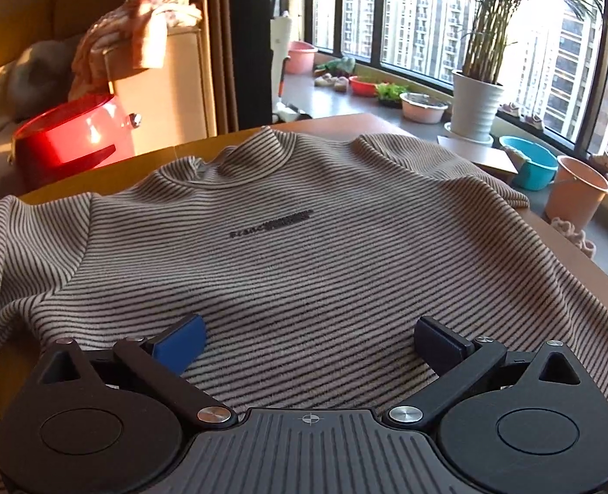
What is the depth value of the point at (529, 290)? 159 millimetres
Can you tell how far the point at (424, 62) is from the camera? 2183 millimetres
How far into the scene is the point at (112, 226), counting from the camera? 192 millimetres
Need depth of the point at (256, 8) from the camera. 1031 millimetres
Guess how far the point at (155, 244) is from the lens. 193 millimetres
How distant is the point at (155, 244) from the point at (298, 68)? 3372 millimetres
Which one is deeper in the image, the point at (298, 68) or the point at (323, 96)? The point at (298, 68)
